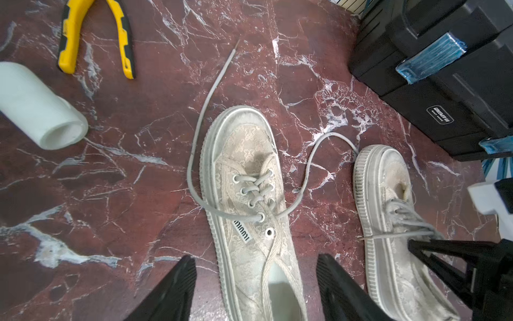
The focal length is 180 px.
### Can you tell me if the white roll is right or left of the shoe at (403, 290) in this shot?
left

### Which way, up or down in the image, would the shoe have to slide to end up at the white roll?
up

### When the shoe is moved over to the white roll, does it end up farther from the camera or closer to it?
closer

